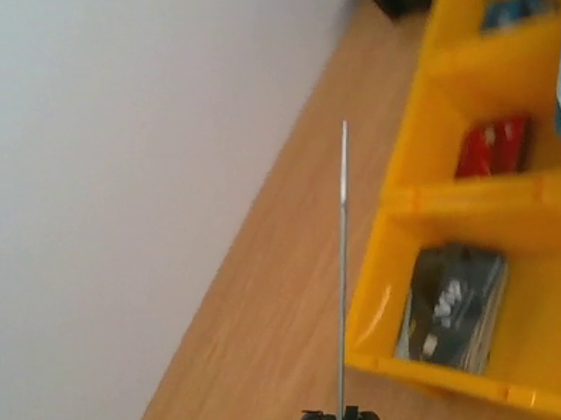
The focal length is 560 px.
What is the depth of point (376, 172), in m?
0.543
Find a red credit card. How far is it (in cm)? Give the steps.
Pixel: (493, 148)
Edge pixels: (461, 149), (525, 144)
Size in pixels = sqrt((525 - 461)^2 + (149 - 144)^2) = 64 px
Physical size: about 5.3 cm
Depth = focal length * physical size / size in pixels = 560 * 5.3 / 64 = 46.4 cm
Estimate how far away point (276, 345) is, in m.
0.539
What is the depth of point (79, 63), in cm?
52.3
